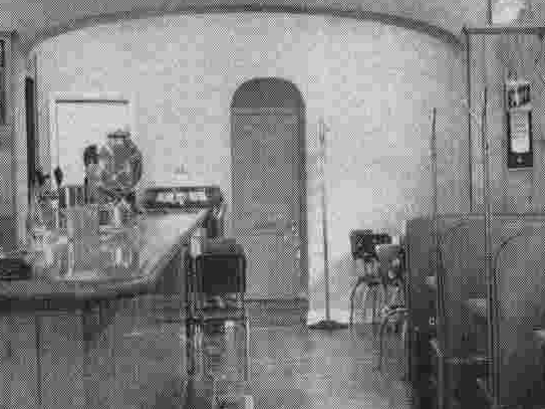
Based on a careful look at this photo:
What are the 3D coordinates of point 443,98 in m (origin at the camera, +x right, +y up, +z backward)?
(1.71, 1.06, -10.90)

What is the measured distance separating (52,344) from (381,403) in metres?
4.02

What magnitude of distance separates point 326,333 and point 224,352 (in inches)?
60.6

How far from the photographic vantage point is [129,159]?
6.13 meters

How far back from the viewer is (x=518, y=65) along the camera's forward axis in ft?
30.3

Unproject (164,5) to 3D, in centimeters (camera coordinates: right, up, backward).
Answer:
(-90, 166, -923)

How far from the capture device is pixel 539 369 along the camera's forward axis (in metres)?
4.22

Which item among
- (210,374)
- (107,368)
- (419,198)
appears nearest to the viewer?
(107,368)

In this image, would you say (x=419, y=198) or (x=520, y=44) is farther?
(x=419, y=198)

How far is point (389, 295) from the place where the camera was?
11.0m

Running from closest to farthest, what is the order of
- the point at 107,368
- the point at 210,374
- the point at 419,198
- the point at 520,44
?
1. the point at 107,368
2. the point at 210,374
3. the point at 520,44
4. the point at 419,198

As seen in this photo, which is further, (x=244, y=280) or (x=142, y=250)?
(x=244, y=280)

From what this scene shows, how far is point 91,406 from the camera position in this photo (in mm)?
2672

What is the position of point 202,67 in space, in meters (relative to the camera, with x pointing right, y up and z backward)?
(-0.74, 1.44, -11.62)

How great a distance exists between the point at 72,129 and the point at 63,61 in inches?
28.0

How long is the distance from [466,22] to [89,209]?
4605mm

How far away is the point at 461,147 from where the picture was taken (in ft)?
33.4

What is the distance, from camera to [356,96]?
11.2 m

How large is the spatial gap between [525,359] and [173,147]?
7.72 m

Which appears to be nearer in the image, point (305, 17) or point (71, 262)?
point (71, 262)

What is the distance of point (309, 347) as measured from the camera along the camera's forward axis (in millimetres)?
8855

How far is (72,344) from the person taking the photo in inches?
104

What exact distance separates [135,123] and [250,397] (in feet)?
18.2
